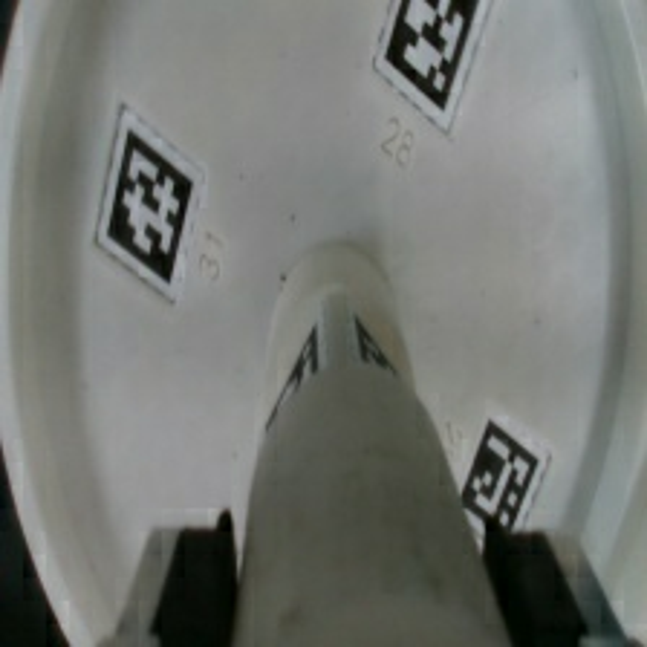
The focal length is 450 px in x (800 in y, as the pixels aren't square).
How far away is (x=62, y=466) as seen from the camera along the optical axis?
0.494 ft

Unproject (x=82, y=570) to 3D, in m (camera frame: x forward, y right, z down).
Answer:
(0.156, -0.084, 0.048)

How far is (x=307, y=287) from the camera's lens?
131mm

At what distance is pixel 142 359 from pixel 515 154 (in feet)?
0.40

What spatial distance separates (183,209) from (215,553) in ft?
0.26

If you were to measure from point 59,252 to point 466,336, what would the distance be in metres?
0.13

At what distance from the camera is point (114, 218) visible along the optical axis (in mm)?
139

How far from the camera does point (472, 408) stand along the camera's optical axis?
0.504 feet

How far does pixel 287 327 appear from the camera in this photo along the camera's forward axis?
12.9 centimetres

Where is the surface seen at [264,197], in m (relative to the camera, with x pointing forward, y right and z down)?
(0.139, -0.020, -0.021)

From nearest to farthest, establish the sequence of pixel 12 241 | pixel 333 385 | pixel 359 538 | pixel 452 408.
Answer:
pixel 359 538 → pixel 333 385 → pixel 12 241 → pixel 452 408

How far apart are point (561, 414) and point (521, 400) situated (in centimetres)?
1.4

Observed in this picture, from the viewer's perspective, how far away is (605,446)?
0.499ft

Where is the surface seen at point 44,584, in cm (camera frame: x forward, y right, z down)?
(14.8, -9.2, 4.9)

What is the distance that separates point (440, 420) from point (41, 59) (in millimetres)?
133

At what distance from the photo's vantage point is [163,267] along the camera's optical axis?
0.467ft

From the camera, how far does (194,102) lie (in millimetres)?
134

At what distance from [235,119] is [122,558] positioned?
0.311 ft

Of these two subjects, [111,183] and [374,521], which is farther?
[111,183]

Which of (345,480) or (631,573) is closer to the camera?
(345,480)

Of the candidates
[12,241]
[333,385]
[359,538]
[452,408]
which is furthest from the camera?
[452,408]

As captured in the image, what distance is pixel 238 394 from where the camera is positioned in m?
0.15
